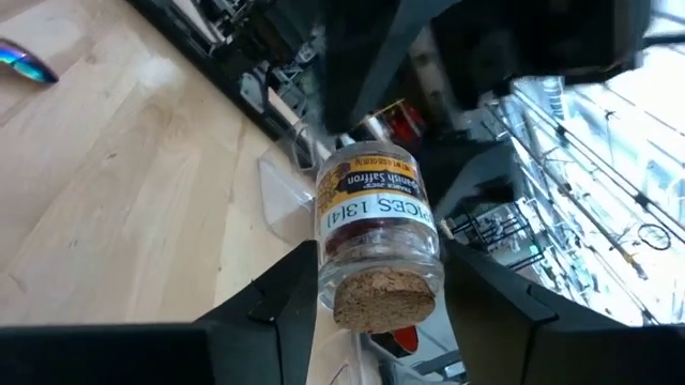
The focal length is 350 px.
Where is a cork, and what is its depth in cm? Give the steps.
Position in the image: (383, 303)
Opposite edges: (334, 299), (434, 299)
Span in pixels = 434 - 334 = 100 px
Physical span ~ 2.7 cm
Distance = focal length * physical span / span in pixels = 350 * 2.7 / 100 = 9.5 cm
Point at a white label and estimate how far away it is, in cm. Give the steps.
Position in the image: (381, 204)
Opposite edges: (321, 218), (430, 209)
Span in pixels = sqrt((430 - 321)**2 + (218 - 209)**2) = 109 px
Physical span ~ 3.4 cm
Distance = focal length * physical span / span in pixels = 350 * 3.4 / 109 = 10.9 cm
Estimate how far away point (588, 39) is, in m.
0.14
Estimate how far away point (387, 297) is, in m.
0.09
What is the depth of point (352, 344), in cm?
46.8
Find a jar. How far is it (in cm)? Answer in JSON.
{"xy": [379, 247], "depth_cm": 9.3}
